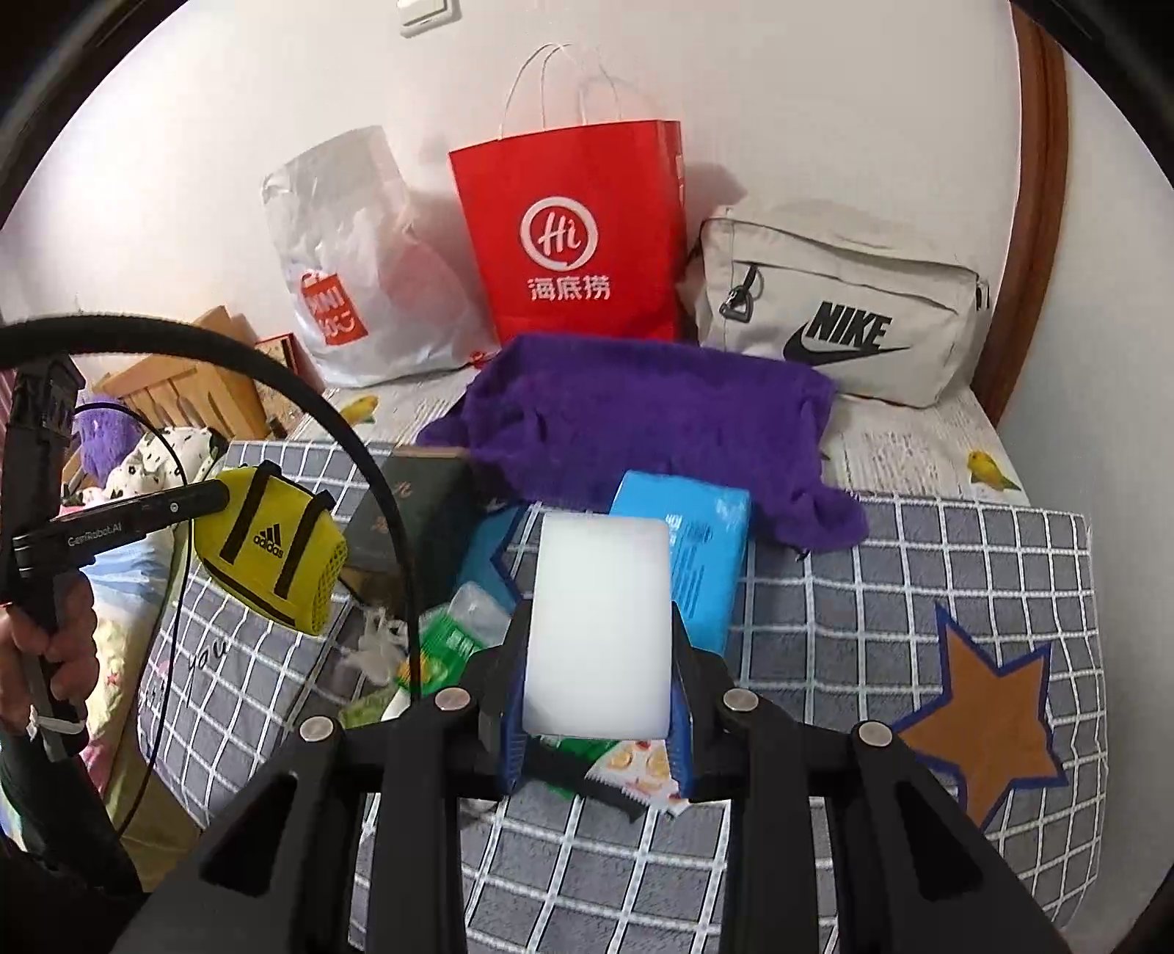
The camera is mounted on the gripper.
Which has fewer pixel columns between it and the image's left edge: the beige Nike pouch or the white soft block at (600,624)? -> the white soft block
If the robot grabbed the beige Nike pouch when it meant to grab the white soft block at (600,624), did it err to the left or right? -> right
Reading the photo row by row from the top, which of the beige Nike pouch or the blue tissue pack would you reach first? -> the beige Nike pouch
